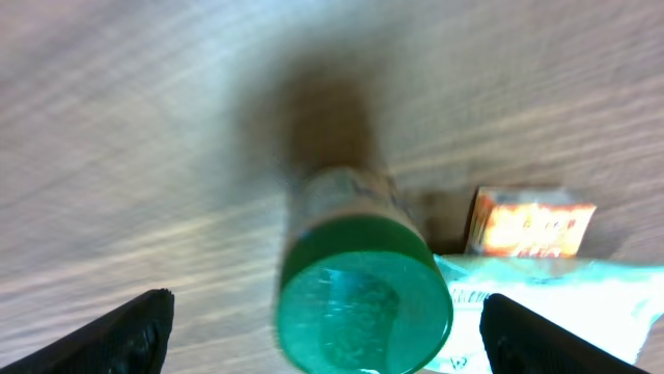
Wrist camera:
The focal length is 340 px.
The forward offset of the blurred jar at (357, 296) from the gripper's fingertips along the gripper's axis is 8 mm.
The arm's lateral step to align the jaws with the blurred jar at (357, 296) is 9 mm right.
